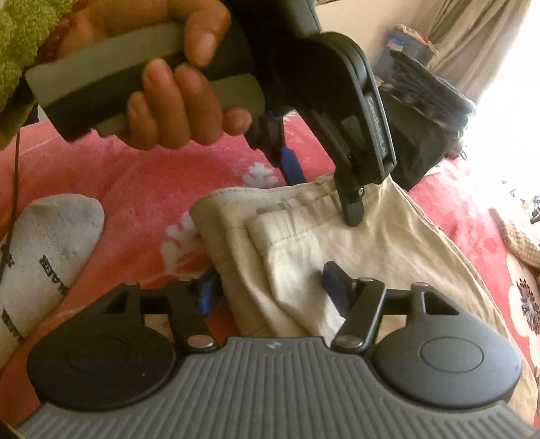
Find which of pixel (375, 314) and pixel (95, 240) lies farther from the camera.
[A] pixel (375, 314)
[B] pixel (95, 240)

B

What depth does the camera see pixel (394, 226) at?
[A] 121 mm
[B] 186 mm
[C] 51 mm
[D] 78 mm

B

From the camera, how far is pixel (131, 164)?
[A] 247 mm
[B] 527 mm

A

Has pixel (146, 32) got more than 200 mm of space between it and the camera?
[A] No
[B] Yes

A

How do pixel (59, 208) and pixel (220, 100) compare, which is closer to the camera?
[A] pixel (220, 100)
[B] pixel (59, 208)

A

